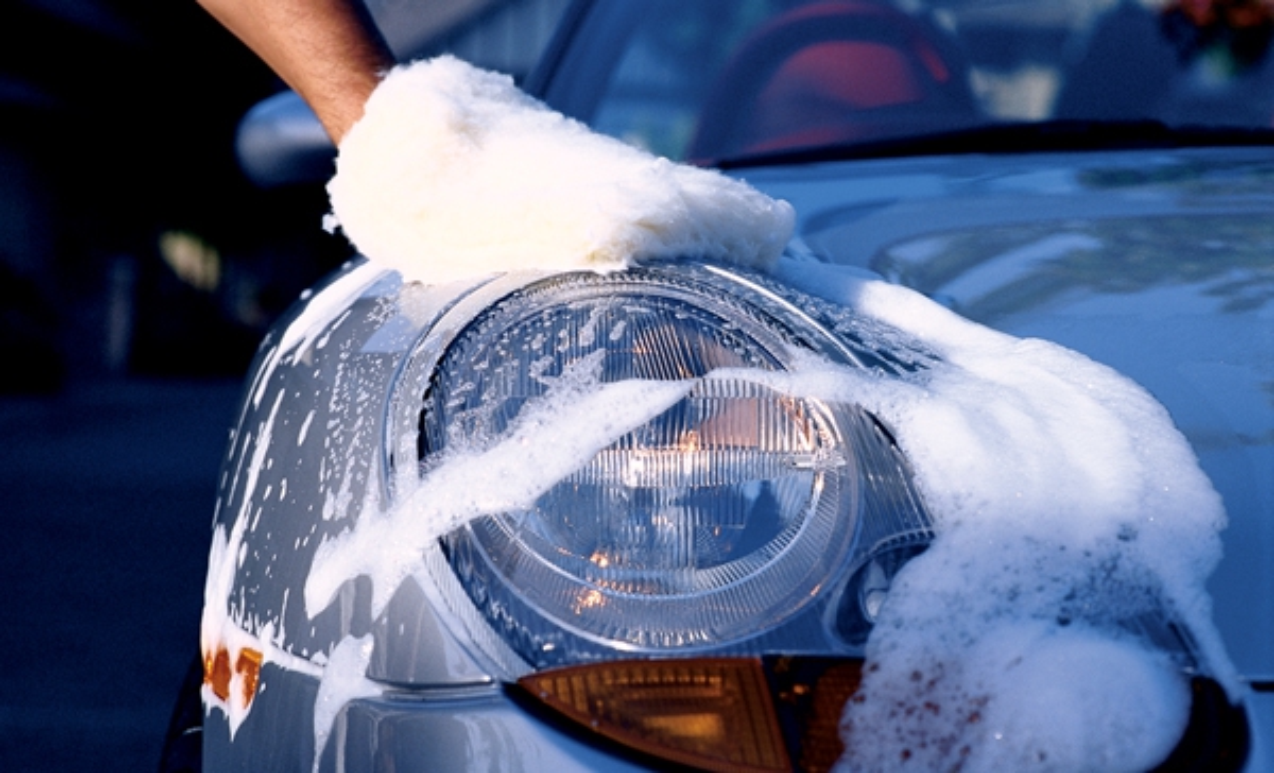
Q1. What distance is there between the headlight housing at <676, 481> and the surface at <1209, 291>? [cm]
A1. Approx. 37.4 cm.

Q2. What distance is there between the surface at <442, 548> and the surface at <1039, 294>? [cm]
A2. Approx. 42.2 cm.

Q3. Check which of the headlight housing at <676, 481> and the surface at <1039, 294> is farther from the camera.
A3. The surface at <1039, 294>.

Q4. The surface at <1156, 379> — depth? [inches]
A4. Approx. 46.6 in.

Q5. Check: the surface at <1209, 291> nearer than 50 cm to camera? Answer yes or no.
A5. No.

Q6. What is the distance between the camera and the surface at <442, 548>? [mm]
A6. Approx. 1073 mm.

